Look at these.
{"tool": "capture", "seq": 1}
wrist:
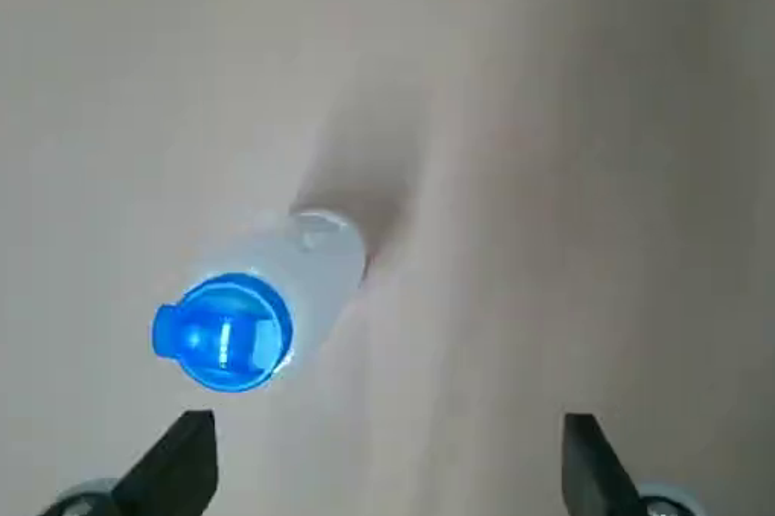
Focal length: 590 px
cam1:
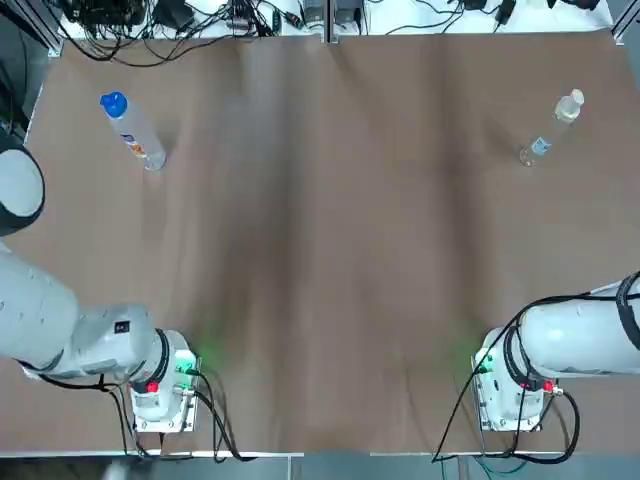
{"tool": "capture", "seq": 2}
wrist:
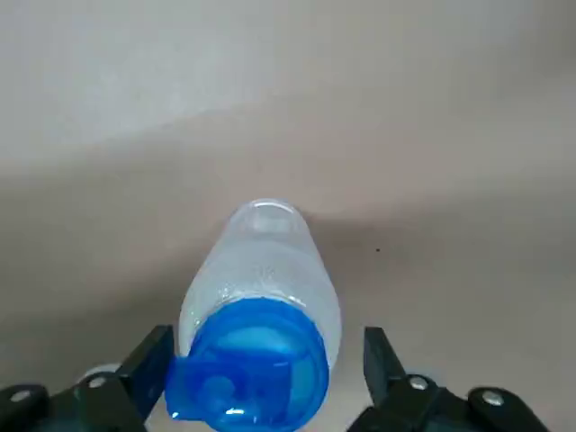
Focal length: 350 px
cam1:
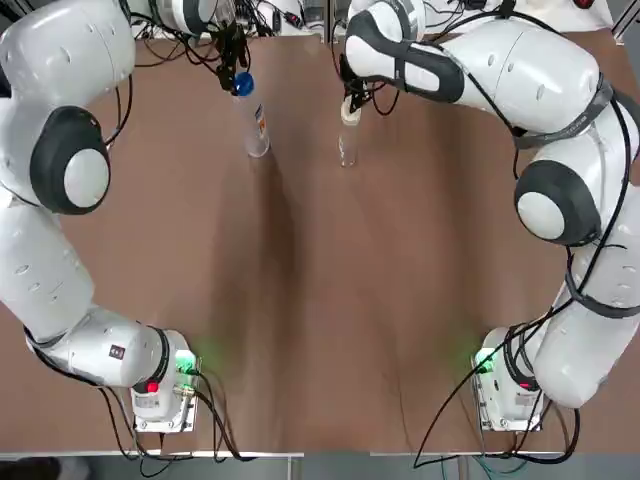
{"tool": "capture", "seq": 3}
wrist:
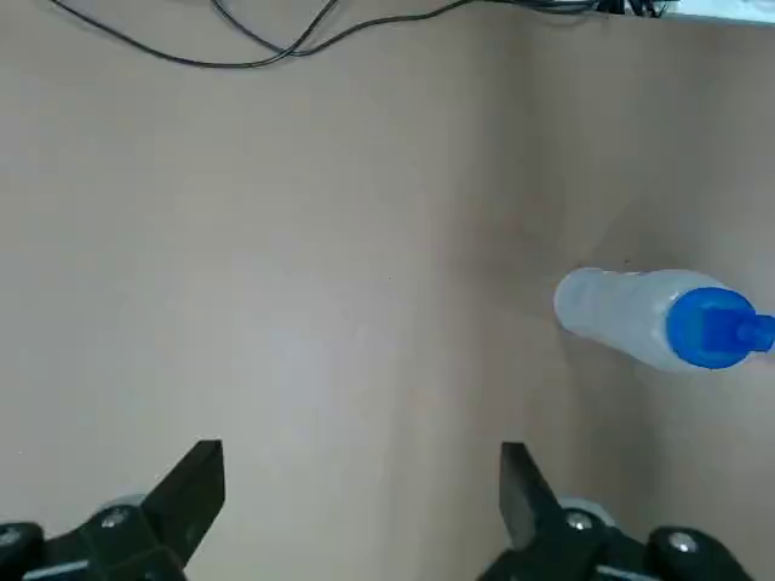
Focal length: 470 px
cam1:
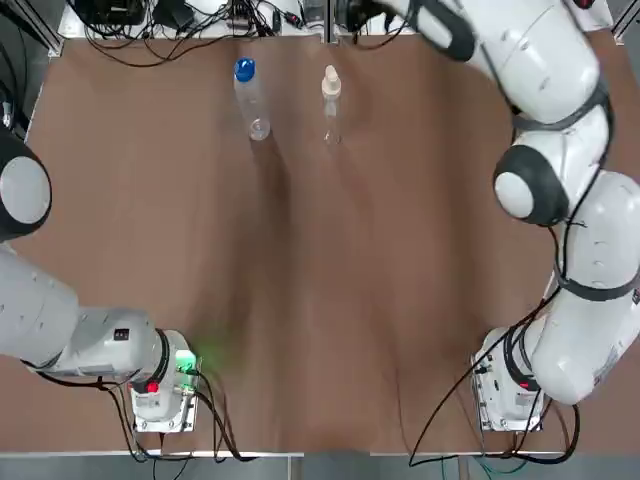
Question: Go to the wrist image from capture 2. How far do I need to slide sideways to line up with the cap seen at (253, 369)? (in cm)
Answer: Left by 0.4 cm.

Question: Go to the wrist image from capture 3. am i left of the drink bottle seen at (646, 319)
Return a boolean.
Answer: True

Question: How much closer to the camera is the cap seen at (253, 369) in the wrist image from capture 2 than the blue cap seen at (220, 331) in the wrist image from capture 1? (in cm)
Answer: 16.8 cm.

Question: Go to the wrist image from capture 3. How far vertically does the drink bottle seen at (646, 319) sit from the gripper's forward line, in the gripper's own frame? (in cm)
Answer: Up by 0.2 cm.

